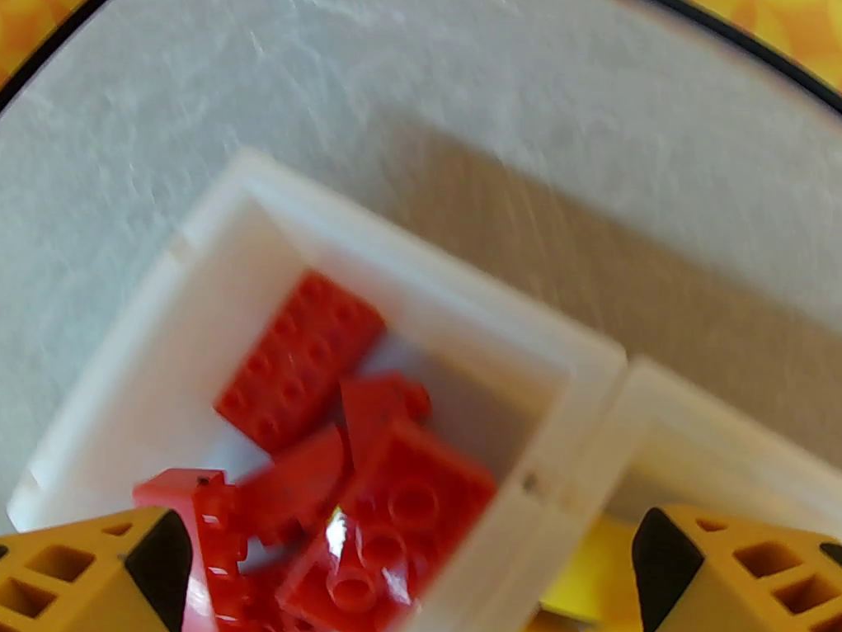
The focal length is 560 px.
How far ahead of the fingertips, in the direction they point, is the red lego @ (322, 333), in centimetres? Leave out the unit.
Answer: 10.0
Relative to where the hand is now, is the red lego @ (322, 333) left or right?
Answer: left
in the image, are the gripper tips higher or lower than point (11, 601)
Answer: higher
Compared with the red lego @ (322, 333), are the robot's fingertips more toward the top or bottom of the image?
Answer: bottom
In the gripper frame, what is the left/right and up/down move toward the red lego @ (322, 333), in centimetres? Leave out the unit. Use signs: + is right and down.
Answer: -2.9, 2.7
